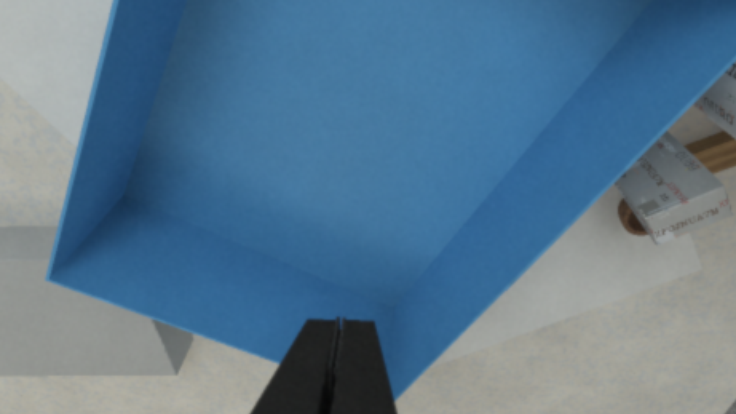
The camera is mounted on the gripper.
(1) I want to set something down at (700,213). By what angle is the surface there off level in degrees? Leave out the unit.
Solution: 0
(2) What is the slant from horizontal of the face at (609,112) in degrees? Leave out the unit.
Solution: 90
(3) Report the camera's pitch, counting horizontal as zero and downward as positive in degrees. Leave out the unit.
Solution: 54
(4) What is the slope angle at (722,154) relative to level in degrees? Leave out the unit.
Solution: 1
